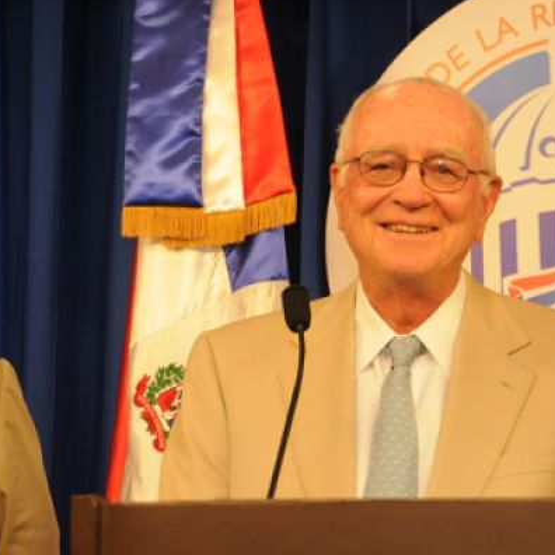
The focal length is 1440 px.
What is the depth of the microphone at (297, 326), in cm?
202.1
